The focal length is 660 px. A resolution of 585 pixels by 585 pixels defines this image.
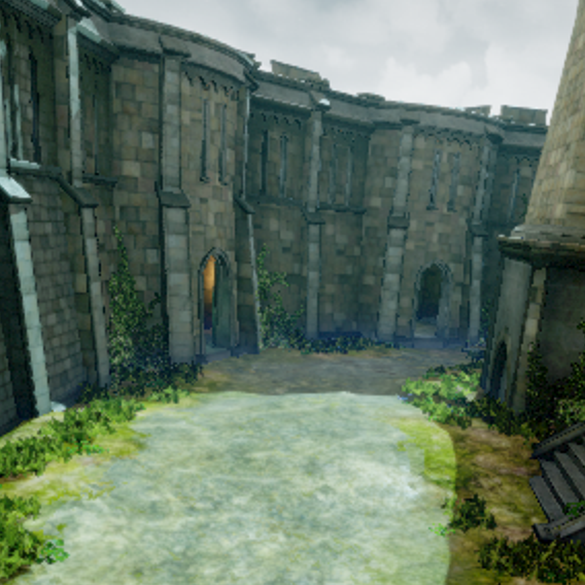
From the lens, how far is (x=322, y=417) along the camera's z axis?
16768mm

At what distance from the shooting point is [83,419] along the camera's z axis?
48.4 feet

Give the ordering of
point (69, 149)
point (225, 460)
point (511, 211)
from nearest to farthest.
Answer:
point (225, 460) < point (69, 149) < point (511, 211)

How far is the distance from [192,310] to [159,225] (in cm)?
286

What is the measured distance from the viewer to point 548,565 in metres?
9.81

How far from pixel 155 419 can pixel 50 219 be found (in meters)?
6.01

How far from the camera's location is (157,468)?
1267cm

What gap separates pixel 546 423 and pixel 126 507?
1069 centimetres

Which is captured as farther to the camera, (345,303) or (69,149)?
(345,303)

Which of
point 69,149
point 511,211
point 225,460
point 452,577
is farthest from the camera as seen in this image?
point 511,211

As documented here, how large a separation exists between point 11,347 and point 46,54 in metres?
7.38

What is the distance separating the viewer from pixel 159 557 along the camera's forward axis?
9.84 metres

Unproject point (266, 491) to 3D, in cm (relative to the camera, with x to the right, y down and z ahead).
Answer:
(-49, 387, 1235)

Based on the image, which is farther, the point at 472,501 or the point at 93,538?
the point at 472,501

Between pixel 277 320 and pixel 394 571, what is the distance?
63.9ft

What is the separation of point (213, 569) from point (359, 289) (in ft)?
76.6

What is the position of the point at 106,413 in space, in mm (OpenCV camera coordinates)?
(-4164, 2839, 15216)

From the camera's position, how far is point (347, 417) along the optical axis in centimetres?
1685

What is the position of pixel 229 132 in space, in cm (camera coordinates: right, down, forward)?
(-204, -527, 2547)

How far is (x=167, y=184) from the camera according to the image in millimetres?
22968

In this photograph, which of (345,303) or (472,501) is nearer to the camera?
(472,501)

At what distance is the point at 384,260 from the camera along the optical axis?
31128mm

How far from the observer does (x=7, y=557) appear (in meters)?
8.89
